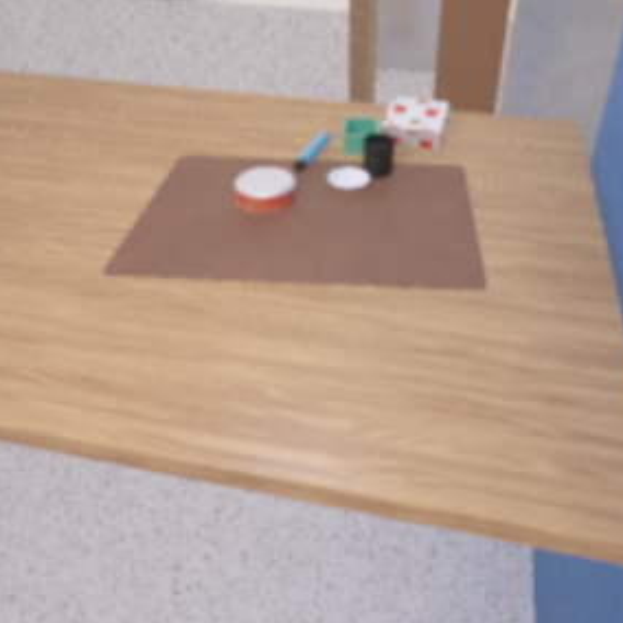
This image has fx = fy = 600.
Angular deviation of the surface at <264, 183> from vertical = 88°
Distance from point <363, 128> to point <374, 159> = 15.4 cm
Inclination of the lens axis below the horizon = 40°
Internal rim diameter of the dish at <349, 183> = 5.6 cm
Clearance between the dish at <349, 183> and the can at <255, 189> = 5.6 cm
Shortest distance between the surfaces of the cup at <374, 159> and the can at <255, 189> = 12.3 cm
